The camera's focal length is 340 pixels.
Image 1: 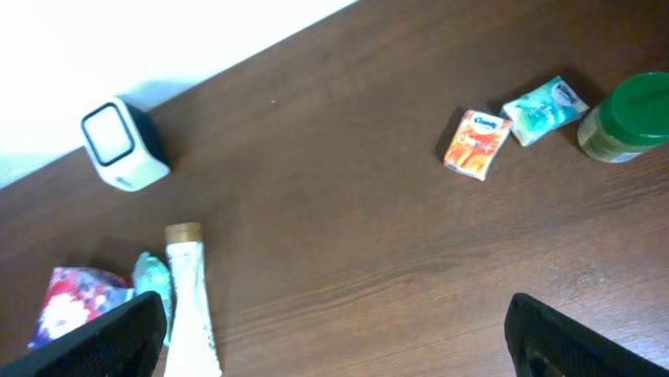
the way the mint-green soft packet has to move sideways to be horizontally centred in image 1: right.
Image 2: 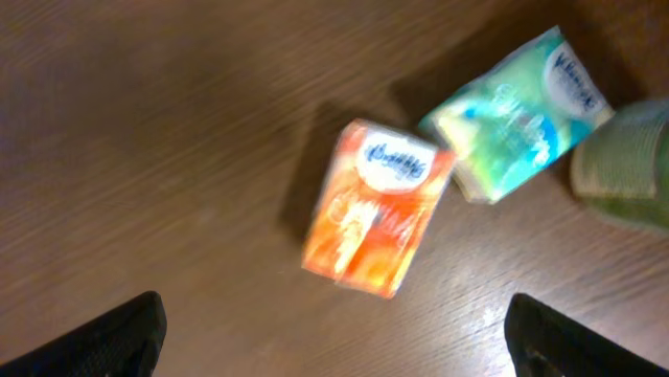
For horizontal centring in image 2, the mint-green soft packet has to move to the left.
